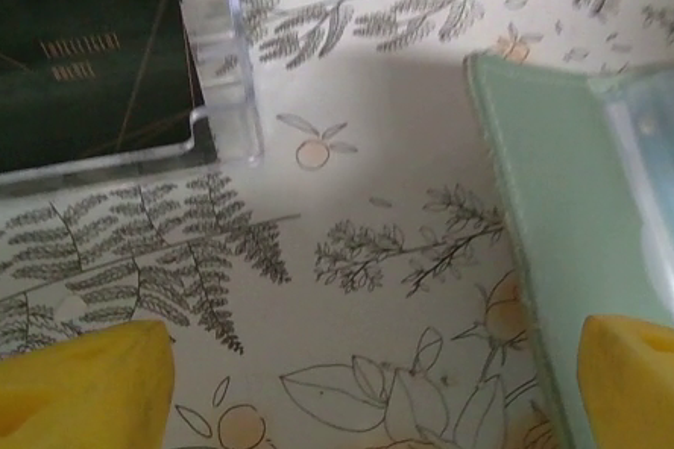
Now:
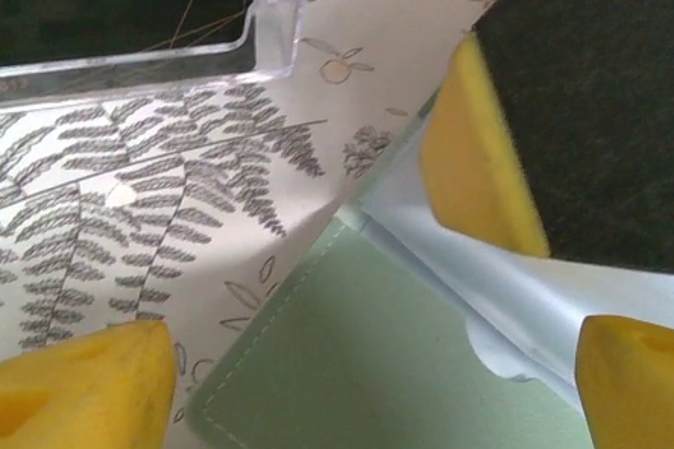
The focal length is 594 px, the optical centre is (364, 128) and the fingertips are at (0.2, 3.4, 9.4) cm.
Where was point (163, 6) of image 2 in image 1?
[100, 113]
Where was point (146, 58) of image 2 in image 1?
[91, 164]
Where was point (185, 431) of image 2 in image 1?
out of view
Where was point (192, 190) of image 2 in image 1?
[145, 301]
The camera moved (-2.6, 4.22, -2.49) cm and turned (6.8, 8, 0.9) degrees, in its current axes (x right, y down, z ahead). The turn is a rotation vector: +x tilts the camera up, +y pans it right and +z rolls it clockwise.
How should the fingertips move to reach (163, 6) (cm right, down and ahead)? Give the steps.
Match in image 1: (100, 113)
Lens distortion: small
With the camera's turn undone = (100, 113) rotated by (-6.8, -8, -0.9) degrees = (-8, 191)
Shift in y = 191 - 6 = 185 px
Pixels from centre = 191 - 128 = 63 px
Depth = (focal length · move down - pixels from centre · move ahead) / shift = (594 · 4.22 - 63 · (-2.49)) / 185 = (2506.68 - (-156.87)) / 185 = 2663.55 / 185 = 14.4 cm
Right of the camera = (x - centre x) · depth / focal length = (163 - 364) · 14.4 / 594 = -4.9 cm
Down from the camera = (y - centre y) · depth / focal length = (6 - 128) · 14.4 / 594 = -3.0 cm
From the fingertips = (right, down, depth) - fingertips = (-4.9, -3.0, 14.4) - (0.2, 3.4, 9.4) = (-5.1, -6.4, 5.0) cm
If I closed now, would that point be between the fingertips? no
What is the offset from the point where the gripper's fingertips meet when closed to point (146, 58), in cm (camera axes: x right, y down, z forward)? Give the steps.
Match in image 1: (91, 164)
Lens distortion: small
With the camera's turn undone = (91, 164) rotated by (-6.8, -8, -0.9) degrees = (-21, 247)
Shift in y = 247 - 58 = 189 px
Pixels from centre = 247 - 128 = 119 px
Depth = (focal length · move down - pixels from centre · move ahead) / shift = (594 · 4.22 - 119 · (-2.49)) / 189 = (2506.68 - (-296.31)) / 189 = 2802.99 / 189 = 14.8 cm
Right of the camera = (x - centre x) · depth / focal length = (146 - 364) · 14.8 / 594 = -5.4 cm
Down from the camera = (y - centre y) · depth / focal length = (58 - 128) · 14.8 / 594 = -1.7 cm
From the fingertips = (right, down, depth) - fingertips = (-5.4, -1.7, 14.8) - (0.2, 3.4, 9.4) = (-5.6, -5.1, 5.4) cm
If I closed now, would that point be between the fingertips? no
